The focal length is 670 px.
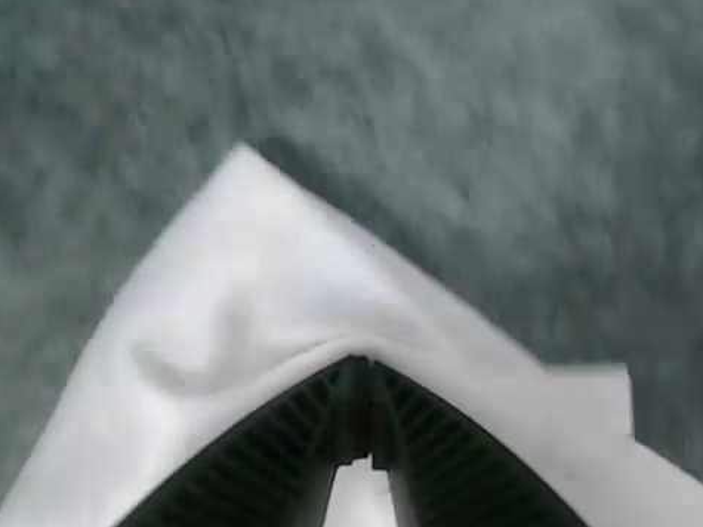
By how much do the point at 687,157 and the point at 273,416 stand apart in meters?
0.092

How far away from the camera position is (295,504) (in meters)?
0.096

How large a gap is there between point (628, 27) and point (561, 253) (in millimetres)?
44

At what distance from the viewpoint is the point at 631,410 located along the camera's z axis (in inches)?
5.28

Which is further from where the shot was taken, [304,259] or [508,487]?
[304,259]

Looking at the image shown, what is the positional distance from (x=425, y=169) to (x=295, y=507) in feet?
0.210

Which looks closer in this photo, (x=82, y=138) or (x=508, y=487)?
(x=508, y=487)

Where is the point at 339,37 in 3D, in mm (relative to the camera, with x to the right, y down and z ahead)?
(-2, -40, 120)

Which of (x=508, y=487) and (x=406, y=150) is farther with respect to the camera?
(x=406, y=150)

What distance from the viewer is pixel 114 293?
0.426ft

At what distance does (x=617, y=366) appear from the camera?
13.4 centimetres

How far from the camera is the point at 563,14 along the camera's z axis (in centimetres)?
11.9

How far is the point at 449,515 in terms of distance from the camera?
0.297ft

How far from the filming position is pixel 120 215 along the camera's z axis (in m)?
0.127

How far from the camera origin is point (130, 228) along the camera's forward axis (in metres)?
0.127

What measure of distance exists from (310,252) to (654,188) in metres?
0.068

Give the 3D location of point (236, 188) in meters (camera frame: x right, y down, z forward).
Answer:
(-0.021, -0.014, 0.124)

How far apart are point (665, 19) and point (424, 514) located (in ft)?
0.319

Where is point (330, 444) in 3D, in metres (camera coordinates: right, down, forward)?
(-0.003, 0.031, 0.113)

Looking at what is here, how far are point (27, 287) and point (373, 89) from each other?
0.241ft

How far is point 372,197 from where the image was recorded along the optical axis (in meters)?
0.127
